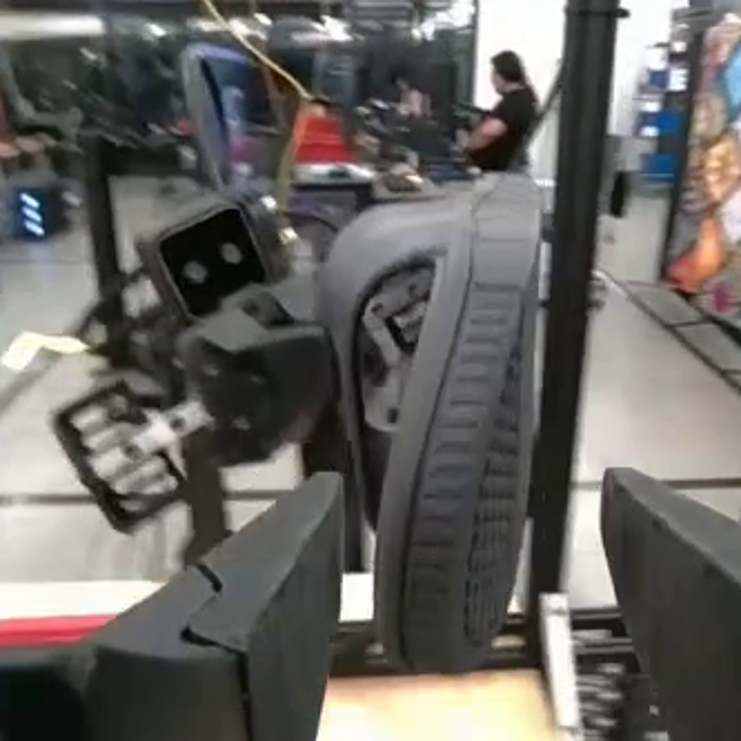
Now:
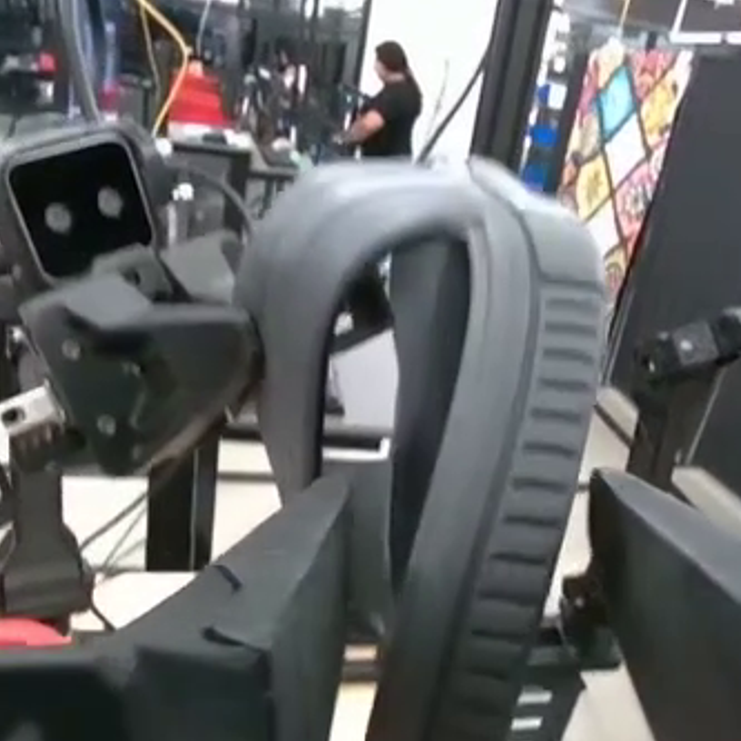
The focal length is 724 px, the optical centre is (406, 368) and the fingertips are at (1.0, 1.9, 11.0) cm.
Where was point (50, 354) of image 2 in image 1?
[197, 375]
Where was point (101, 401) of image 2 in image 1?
[236, 406]
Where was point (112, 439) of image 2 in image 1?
[247, 434]
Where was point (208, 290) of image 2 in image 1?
[304, 312]
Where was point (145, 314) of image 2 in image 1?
[259, 337]
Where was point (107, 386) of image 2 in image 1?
[240, 393]
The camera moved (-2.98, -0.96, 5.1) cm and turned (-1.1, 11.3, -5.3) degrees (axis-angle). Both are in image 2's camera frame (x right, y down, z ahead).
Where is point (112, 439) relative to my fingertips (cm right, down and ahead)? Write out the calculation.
In image 1: (247, 434)
Lens distortion: small
Corrected for the turn = (247, 434) rotated by (1.1, -11.3, 5.3) degrees = (84, 401)
Disparity in y = 401 - 439 = -38 px
Pixels from centre = 401 - 368 = 33 px
Depth = (focal length * move down - pixels from centre * move ahead) / disparity = (724 * (-0.96) - 33 * 5.1) / (-38) = (-695.04 - 168.3) / (-38) = -863.34 / (-38) = 22.7 cm
Right of the camera = (x - centre x) * depth / focal length = (112 - 406) * 22.7 / 724 = -9.2 cm
Down from the camera = (y - centre y) * depth / focal length = (439 - 368) * 22.7 / 724 = 2.2 cm
Offset = (right, down, depth) - fingertips = (-9.2, 2.2, 22.7) - (1.0, 1.9, 11.0) = (-10.2, 0.3, 11.7) cm
Between the fingers? no
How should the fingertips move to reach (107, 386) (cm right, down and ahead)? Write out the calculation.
In image 1: (240, 393)
Lens distortion: small
Corrected for the turn = (240, 393) rotated by (1.1, -11.3, 5.3) degrees = (80, 357)
Disparity in y = 357 - 386 = -29 px
Pixels from centre = 357 - 368 = -11 px
Depth = (focal length * move down - pixels from centre * move ahead) / disparity = (724 * (-0.96) - (-11) * 5.1) / (-29) = (-695.04 - (-56.1)) / (-29) = -638.94 / (-29) = 22.0 cm
Right of the camera = (x - centre x) * depth / focal length = (107 - 406) * 22.0 / 724 = -9.1 cm
Down from the camera = (y - centre y) * depth / focal length = (386 - 368) * 22.0 / 724 = 0.5 cm
Offset = (right, down, depth) - fingertips = (-9.1, 0.5, 22.0) - (1.0, 1.9, 11.0) = (-10.1, -1.4, 11.0) cm
Between the fingers? no
